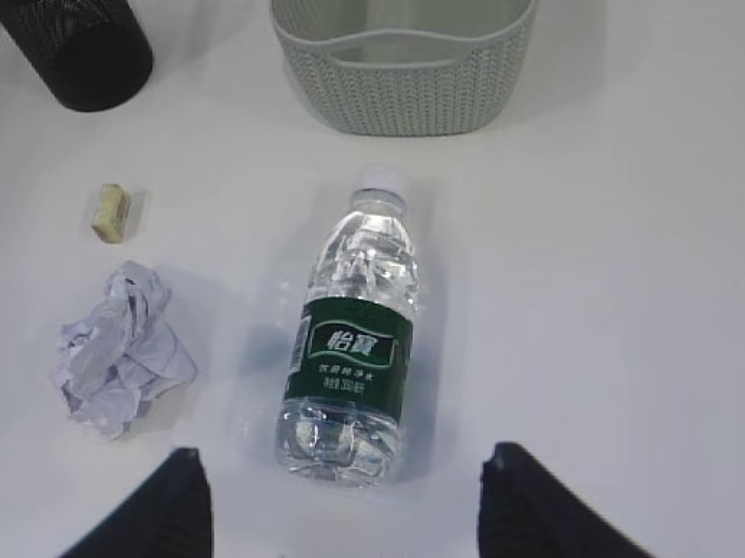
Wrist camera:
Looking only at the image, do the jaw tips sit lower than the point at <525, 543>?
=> No.
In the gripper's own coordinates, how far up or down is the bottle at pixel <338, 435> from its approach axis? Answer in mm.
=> Move the gripper 112 mm down.
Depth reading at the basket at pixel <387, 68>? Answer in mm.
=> Roughly 386 mm from the viewpoint.
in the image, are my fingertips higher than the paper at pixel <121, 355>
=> No.
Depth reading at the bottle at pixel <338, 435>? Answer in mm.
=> Roughly 329 mm from the viewpoint.
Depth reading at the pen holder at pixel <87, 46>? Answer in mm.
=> Roughly 469 mm from the viewpoint.
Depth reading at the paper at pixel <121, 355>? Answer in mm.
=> Roughly 374 mm from the viewpoint.
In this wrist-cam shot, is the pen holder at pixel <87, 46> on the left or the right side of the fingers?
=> For the pen holder at pixel <87, 46>, it's left.
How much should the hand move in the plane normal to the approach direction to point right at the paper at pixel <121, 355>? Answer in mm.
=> You'd move 111 mm to the left and 99 mm down.
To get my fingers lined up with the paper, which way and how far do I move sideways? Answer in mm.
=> Something like 111 mm to the left.
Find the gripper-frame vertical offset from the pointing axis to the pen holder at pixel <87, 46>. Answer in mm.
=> Should be 43 mm up.
